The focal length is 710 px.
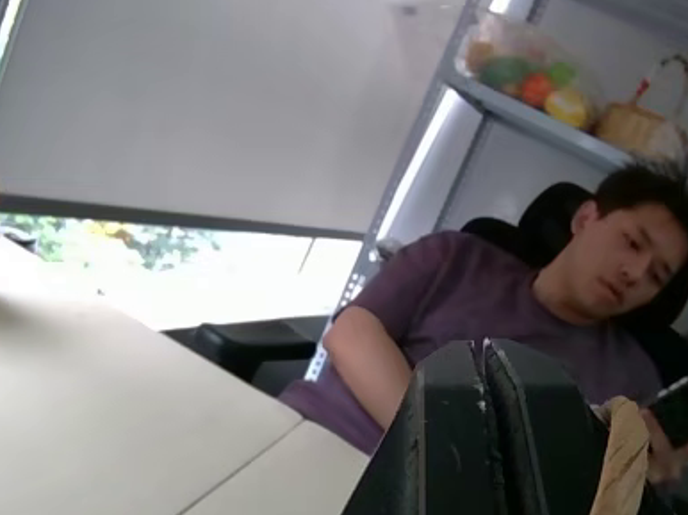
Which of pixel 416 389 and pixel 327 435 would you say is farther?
pixel 327 435

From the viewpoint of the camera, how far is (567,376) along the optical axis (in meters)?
0.08

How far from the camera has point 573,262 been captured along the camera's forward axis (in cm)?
106.3

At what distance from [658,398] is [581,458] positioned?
0.77m

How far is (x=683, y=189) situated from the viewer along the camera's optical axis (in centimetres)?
102.4

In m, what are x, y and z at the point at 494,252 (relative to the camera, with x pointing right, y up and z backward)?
(0.245, 0.009, -1.135)

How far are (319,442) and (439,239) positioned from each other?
21.77 inches

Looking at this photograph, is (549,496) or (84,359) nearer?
(549,496)

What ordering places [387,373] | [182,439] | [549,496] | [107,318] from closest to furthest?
[549,496]
[182,439]
[107,318]
[387,373]

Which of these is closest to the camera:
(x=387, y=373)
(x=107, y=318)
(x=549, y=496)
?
(x=549, y=496)

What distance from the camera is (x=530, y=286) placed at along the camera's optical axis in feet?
3.59

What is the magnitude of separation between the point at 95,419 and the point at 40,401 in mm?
38

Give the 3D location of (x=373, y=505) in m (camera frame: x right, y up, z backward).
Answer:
(0.003, -0.025, -0.068)

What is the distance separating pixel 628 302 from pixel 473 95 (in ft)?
2.27

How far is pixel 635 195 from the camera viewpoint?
1.05m

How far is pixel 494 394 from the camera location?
0.251 ft

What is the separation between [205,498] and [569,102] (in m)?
1.25

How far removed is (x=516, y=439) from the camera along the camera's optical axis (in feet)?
0.22

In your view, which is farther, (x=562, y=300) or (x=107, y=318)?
(x=562, y=300)

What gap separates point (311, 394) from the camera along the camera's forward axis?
99.5cm

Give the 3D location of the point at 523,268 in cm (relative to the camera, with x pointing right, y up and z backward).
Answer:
(29.2, -1.7, -113.1)

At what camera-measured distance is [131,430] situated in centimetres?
51.9
